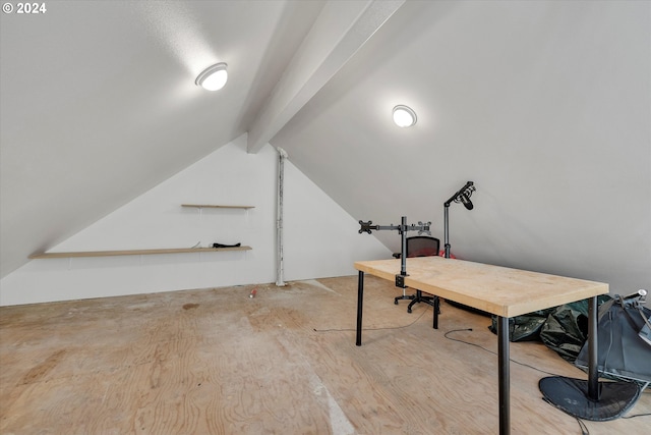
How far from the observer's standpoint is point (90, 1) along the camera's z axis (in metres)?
0.91

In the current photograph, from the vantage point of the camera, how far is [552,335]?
2.27 m

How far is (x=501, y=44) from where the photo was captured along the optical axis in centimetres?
143

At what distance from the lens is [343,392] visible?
166 centimetres

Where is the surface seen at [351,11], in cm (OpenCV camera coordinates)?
(14, -107, 140)

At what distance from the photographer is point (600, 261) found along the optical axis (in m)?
2.21

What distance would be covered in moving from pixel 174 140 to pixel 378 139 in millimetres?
2094

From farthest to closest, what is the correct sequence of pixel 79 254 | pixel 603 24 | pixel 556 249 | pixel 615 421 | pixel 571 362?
pixel 79 254 > pixel 556 249 > pixel 571 362 > pixel 615 421 > pixel 603 24

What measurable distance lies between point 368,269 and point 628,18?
1.81 meters

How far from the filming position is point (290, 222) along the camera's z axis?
4652mm

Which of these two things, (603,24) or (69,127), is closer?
(603,24)

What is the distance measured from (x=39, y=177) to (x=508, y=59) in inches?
115

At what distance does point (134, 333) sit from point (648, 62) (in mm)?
3845

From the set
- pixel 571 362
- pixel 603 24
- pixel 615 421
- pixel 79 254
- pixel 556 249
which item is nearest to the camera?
pixel 603 24

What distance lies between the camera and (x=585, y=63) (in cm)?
130

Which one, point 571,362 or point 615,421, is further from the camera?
point 571,362

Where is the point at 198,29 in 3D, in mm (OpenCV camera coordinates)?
(-647, -961, 1369)

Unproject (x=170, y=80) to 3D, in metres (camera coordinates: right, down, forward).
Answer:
(-0.99, -0.87, 1.71)

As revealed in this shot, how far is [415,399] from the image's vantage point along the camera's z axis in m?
1.60

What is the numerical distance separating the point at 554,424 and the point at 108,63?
2849 mm

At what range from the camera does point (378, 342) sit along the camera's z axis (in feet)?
7.72

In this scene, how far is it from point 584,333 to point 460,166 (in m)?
1.65

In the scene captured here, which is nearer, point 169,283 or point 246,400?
point 246,400
